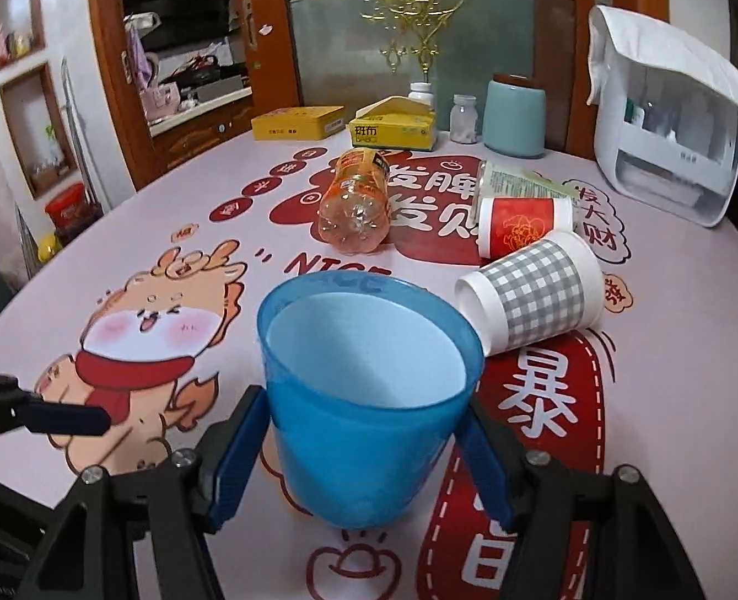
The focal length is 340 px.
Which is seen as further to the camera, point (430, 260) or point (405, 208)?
point (405, 208)

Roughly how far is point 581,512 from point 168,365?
0.26 metres

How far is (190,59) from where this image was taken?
123.8cm

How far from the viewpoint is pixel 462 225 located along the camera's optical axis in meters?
0.33

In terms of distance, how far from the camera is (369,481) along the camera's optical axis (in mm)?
98

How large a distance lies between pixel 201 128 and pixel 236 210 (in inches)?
51.29

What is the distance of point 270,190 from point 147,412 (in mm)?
329

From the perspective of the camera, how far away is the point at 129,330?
247 millimetres

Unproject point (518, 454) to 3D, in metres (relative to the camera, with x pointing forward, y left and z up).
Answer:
(0.079, -0.041, -0.042)

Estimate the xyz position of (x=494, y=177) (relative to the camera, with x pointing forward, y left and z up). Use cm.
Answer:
(28.1, -11.6, 11.2)

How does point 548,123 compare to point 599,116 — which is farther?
point 548,123

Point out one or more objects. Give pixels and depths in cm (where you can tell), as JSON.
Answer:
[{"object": "blue plastic cup", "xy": [364, 418], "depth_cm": 8.4}, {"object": "grey checked paper cup", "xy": [534, 301], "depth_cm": 17.6}, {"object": "orange plastic bottle", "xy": [358, 203], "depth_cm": 26.8}, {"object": "teal canister", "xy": [515, 114], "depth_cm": 43.8}, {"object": "red paper cup", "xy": [523, 225], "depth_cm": 23.7}, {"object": "white appliance", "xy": [673, 142]}]

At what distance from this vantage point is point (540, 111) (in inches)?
16.80

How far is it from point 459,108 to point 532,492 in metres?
0.59

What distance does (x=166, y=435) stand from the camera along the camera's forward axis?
0.18 m

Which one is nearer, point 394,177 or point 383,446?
point 383,446

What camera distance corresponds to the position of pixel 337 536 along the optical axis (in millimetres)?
136

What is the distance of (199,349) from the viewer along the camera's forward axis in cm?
22.8
